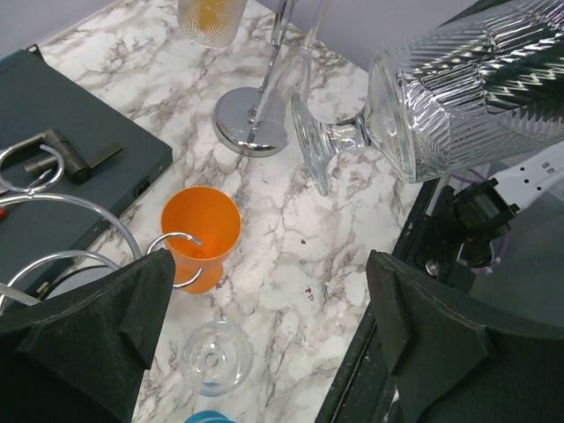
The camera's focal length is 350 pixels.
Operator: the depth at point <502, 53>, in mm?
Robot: 134 millimetres
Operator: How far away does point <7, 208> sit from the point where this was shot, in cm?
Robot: 42.8 centimetres
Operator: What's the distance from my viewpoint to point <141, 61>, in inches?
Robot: 25.0 inches
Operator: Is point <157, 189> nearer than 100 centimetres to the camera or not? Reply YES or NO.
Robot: YES
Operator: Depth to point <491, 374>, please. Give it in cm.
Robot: 6.2 centimetres
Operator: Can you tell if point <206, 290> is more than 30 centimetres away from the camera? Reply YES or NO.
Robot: YES
